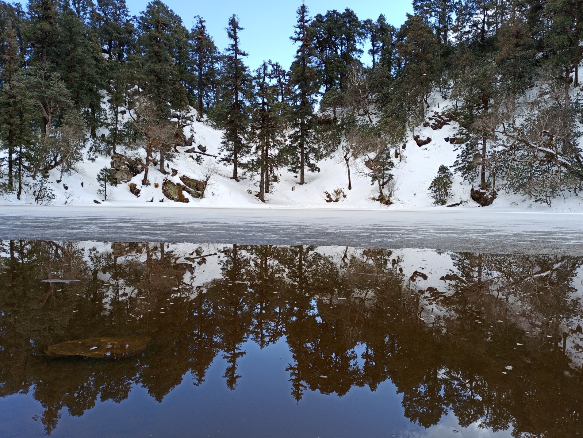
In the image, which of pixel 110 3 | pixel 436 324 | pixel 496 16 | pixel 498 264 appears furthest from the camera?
pixel 110 3

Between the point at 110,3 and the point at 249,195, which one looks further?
the point at 110,3

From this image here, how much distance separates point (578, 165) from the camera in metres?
25.4

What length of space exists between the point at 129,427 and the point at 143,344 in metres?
0.86

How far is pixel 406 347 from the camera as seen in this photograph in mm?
2310

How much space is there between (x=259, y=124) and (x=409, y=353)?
34178mm

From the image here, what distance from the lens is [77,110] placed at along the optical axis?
35.2 m

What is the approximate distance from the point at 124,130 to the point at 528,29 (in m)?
38.9

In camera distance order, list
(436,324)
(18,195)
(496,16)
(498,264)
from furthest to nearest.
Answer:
(496,16) → (18,195) → (498,264) → (436,324)

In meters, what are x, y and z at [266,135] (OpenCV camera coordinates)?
(-2.39, -7.81, 34.03)

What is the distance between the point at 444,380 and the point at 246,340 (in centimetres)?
123

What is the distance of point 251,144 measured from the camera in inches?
1477

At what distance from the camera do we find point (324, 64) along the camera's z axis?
4884cm

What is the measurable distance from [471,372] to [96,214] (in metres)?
18.9

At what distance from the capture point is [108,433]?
4.67ft

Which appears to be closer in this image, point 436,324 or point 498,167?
point 436,324

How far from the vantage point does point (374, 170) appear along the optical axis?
3306 cm

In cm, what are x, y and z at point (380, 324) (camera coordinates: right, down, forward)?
(67, 80, 273)

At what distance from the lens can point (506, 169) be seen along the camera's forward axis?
28.8m

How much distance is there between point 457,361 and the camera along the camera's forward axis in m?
2.11

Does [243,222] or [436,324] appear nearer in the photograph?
[436,324]

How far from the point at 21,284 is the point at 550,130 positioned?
32760mm

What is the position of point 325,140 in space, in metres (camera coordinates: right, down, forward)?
(3.85, -8.93, 41.87)
